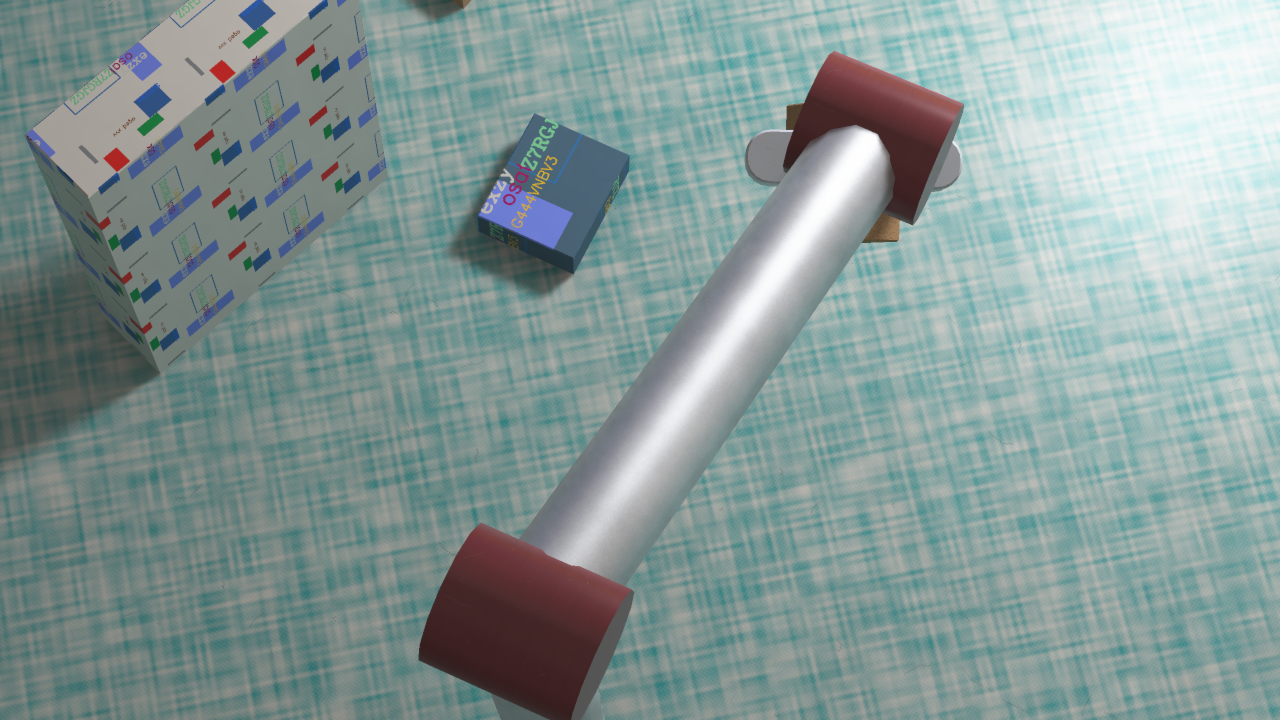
Question: Kindly provide the distance between the box at (553,193) and the spot at pixel (321,84). I need it in cm. A rough figure will do. Format: JSON
Answer: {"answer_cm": 21}

Question: what's the real distance the spot at pixel (94,21) to the spot at pixel (98,392)
I need it in cm. A rough figure will do. Format: JSON
Answer: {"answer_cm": 27}

Question: Compute the depth of the spot at pixel (1106,24) in camera coordinates. I need it in cm. A rough figure will do. Format: JSON
Answer: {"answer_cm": 188}

Question: How much farther from the camera is the box at (553,193) than the spot at pixel (617,471)? I need it in cm. A rough figure will do. Format: JSON
Answer: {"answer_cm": 72}

Question: Tell me the distance from the viewpoint to the spot at pixel (903,618). I need it in cm. A rough figure will do. Format: JSON
Answer: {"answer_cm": 173}

Question: Could you check if the spot at pixel (94,21) is closer to the camera than 100 centimeters? Format: JSON
Answer: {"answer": false}

Question: Estimate the distance from the camera to the spot at pixel (1202,431). I need it in cm. A rough figure will do. Format: JSON
Answer: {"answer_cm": 177}

